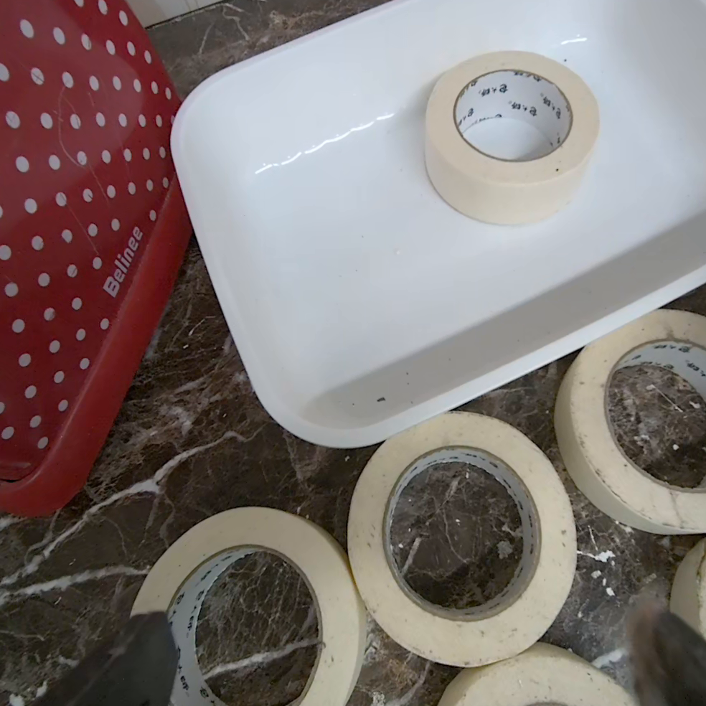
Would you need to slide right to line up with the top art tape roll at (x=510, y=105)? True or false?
True
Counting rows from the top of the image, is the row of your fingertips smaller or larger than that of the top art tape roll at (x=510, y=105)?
Larger
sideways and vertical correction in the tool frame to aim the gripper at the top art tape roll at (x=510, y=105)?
Right by 8.2 cm, then up by 8.6 cm
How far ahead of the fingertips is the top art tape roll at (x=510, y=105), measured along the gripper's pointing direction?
34.5 cm
